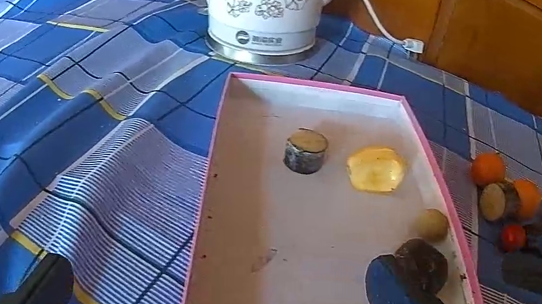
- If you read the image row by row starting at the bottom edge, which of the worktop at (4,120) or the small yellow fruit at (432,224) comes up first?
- the small yellow fruit
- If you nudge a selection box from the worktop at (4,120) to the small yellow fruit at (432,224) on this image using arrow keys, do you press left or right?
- right
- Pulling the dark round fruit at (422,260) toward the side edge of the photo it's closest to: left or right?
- right
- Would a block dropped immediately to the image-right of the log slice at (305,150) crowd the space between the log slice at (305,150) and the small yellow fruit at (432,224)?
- yes
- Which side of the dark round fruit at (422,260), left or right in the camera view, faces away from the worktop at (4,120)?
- right
